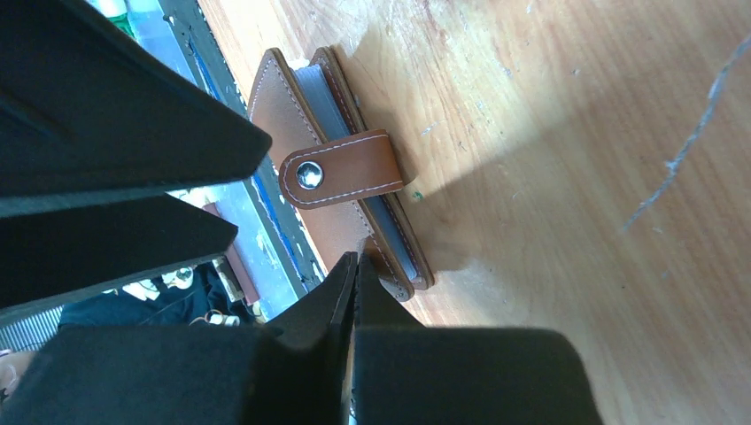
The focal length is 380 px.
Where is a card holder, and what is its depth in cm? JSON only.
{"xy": [332, 155], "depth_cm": 12.9}
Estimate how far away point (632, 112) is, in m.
0.07
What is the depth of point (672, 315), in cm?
7.6
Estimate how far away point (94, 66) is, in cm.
7.0
